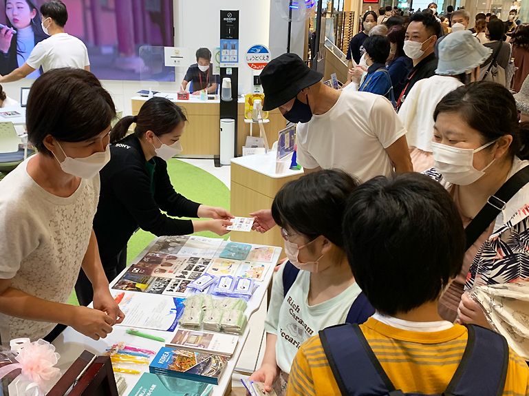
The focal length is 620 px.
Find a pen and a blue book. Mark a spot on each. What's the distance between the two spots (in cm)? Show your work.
Pen: at (144, 335), depth ≈ 175.3 cm
Blue book: at (188, 365), depth ≈ 160.4 cm
Difference across the image ≈ 14.9 cm
Depth difference = 175.3 − 160.4 = 14.9 cm
Straight-line distance = √(difference across the image² + depth difference²) = √(14.9² + 14.9²) = 21.1 cm
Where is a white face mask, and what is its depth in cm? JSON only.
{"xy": [457, 163], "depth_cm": 170.8}
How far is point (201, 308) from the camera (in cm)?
183.3
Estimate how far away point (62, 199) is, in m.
1.622
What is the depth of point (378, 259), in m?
1.126
